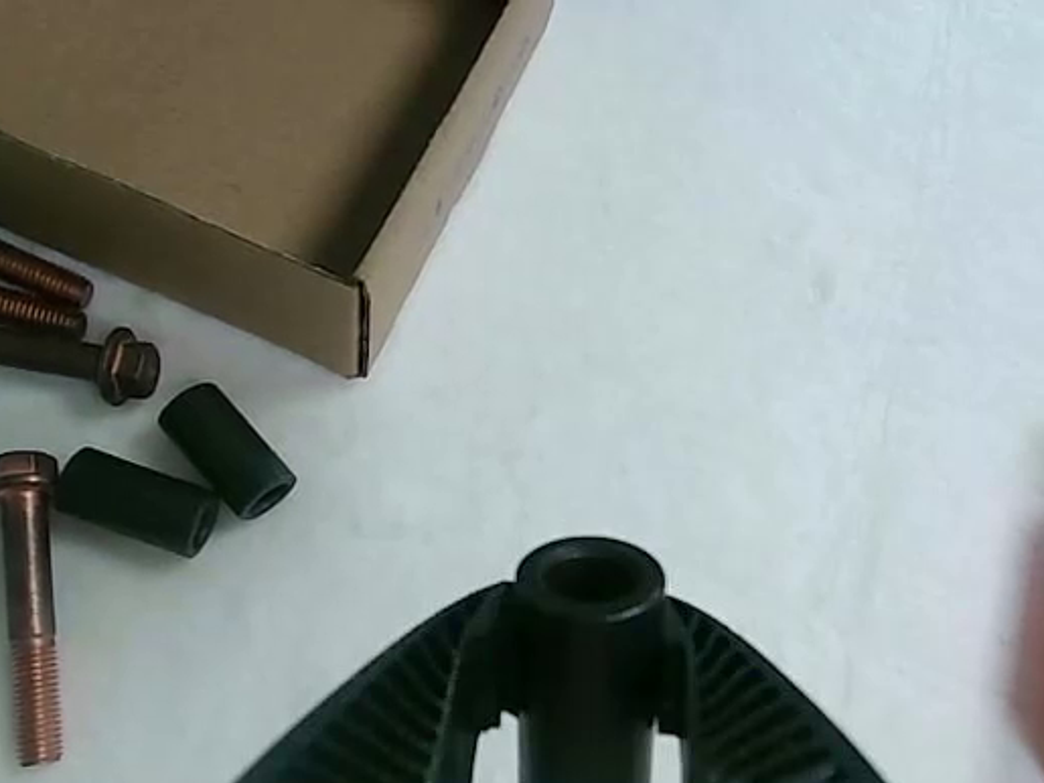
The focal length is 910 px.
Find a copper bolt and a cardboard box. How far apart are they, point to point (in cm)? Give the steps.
Copper bolt: at (19, 481), depth ≈ 21.9 cm
Cardboard box: at (262, 161), depth ≈ 27.5 cm
Gap across the image ≈ 10.3 cm
Depth gap = 27.5 - 21.9 = 5.6 cm
Straight-line distance = √(gap across the image² + depth gap²) = √(10.3² + 5.6²) = 11.7 cm
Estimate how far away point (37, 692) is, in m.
0.21
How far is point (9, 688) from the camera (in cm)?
21.8
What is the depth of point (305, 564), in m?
0.24
